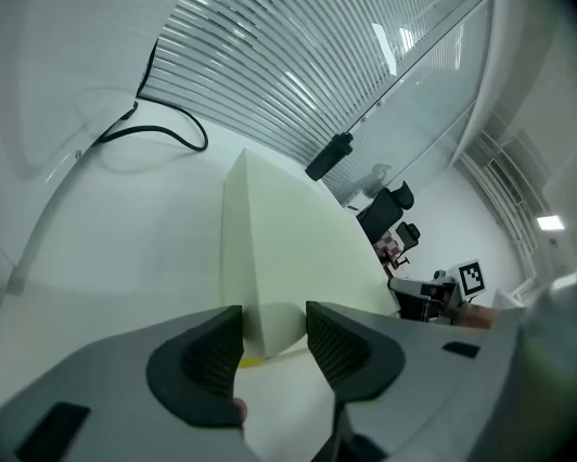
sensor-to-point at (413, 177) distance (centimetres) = 170.2
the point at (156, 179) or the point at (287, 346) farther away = point at (156, 179)
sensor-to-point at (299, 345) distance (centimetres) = 9.9
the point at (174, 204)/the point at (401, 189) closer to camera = point at (174, 204)
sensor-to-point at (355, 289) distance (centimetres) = 15.7
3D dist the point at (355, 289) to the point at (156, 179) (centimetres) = 24.9
